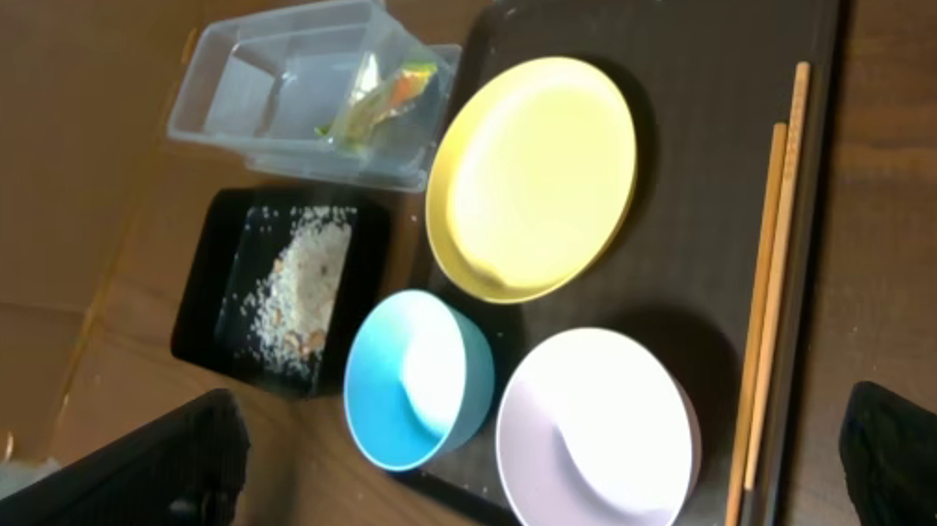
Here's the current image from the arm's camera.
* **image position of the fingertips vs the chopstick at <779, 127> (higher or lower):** Lower
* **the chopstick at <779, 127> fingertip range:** 0.30 meters
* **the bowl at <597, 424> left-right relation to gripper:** Right
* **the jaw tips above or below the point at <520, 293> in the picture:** Below
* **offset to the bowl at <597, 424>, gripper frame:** Right 0.04 meters, down 0.19 meters and forward 0.20 meters
